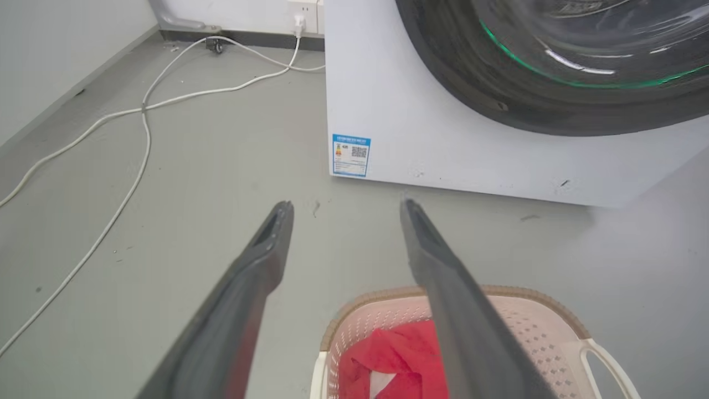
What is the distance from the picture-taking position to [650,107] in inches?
12.16

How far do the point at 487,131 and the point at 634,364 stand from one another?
44.3 cm

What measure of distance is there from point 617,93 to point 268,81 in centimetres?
85.2

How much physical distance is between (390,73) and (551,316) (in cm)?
36.6

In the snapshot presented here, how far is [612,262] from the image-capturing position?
0.508m

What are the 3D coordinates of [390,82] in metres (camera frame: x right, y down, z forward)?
(0.054, -0.155, 0.387)

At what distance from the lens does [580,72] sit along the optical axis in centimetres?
31.3

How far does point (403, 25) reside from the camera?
0.319 m

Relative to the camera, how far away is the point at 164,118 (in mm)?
748

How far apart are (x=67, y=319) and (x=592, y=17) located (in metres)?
0.894

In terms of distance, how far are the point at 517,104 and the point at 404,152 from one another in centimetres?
20.0

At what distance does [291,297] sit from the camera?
0.464 metres

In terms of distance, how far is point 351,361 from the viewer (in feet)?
1.182

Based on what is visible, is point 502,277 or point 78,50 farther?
point 78,50

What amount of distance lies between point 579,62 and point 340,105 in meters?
0.315

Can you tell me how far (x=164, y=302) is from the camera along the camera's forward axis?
1.491ft

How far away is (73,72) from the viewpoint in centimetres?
67.7

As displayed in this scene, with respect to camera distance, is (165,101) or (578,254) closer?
(578,254)

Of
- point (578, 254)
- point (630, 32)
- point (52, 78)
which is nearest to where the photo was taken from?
point (630, 32)

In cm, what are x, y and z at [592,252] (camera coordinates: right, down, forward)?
(47.9, 12.4, 52.1)

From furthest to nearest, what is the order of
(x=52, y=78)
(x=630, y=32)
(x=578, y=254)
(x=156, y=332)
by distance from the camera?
(x=52, y=78), (x=578, y=254), (x=156, y=332), (x=630, y=32)

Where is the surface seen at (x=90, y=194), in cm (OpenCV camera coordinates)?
(-59.1, 0.7, 58.8)
